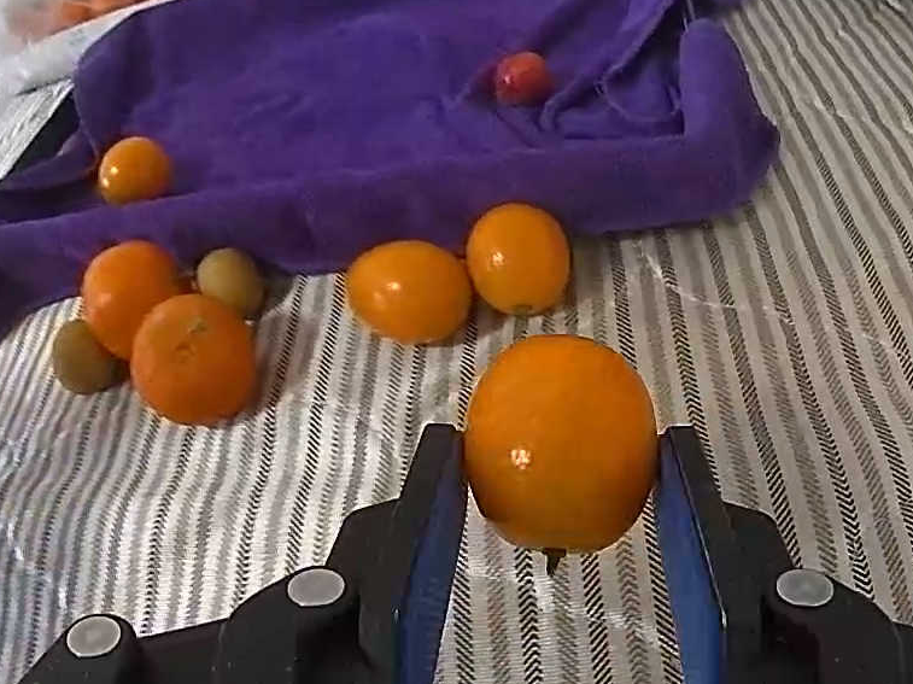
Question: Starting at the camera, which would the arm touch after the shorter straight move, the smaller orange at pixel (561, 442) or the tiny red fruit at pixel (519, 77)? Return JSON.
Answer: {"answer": "the smaller orange"}

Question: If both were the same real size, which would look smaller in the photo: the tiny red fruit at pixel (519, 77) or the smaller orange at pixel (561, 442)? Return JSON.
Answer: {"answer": "the tiny red fruit"}

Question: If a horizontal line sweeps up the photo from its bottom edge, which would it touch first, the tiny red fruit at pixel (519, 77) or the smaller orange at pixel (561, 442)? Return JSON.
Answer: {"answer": "the smaller orange"}

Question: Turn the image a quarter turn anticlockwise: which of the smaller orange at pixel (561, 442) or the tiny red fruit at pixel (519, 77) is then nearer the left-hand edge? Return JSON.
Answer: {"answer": "the tiny red fruit"}

